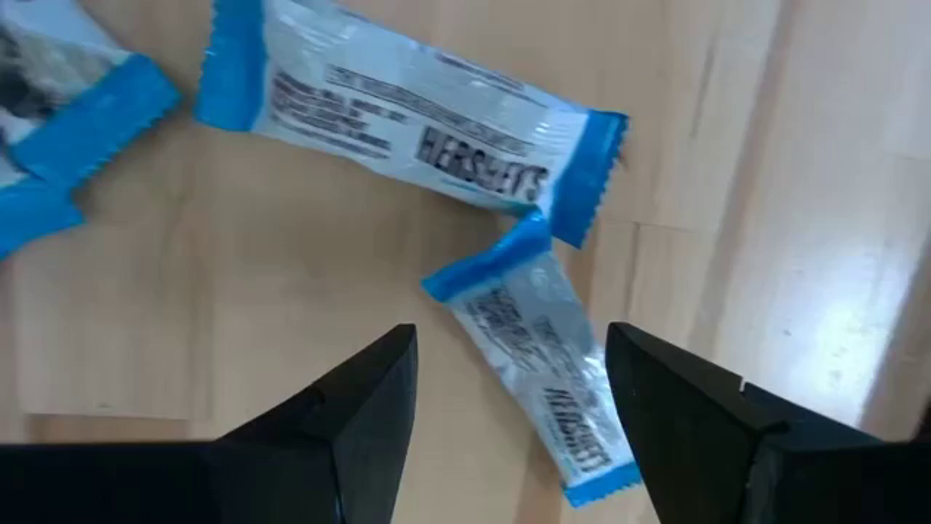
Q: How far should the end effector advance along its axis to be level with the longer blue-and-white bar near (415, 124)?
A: 0.9cm
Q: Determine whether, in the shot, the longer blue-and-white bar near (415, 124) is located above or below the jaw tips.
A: above
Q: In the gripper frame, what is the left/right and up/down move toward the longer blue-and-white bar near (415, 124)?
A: 2.3cm left and 4.8cm up
